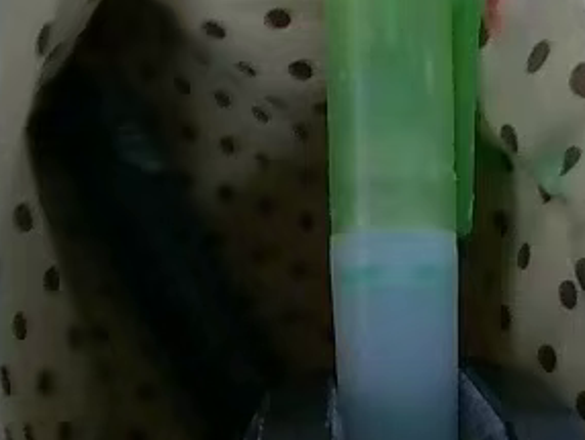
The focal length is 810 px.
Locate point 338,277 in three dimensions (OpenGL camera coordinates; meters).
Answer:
(0.005, -0.006, -0.090)

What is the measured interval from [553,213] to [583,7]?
2.3 centimetres

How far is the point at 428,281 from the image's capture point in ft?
0.29

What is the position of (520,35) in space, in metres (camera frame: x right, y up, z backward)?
(0.025, 0.020, -0.091)

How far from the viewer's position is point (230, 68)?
116mm

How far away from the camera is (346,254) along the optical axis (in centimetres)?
9.0

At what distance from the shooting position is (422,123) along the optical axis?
0.09 m

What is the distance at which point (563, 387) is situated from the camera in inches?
3.52

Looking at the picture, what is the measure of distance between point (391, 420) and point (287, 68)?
52mm

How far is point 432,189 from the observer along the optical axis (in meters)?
0.09

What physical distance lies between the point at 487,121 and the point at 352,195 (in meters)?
0.02

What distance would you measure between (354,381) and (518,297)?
2.7 cm

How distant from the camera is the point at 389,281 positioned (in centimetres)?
8.8

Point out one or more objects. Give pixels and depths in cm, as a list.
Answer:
- green marker [391,140]: 9.1 cm

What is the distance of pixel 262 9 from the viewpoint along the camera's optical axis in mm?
105
